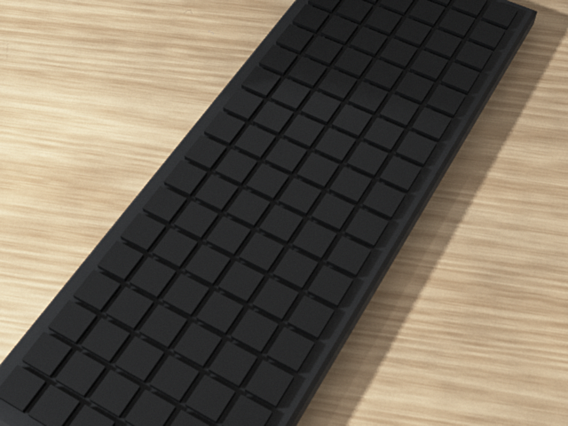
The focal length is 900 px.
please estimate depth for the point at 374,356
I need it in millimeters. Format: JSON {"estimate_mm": 424}
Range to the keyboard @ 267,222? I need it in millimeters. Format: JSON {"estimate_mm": 446}
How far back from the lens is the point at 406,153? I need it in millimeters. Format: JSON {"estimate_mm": 469}
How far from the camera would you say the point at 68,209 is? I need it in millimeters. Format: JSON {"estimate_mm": 472}
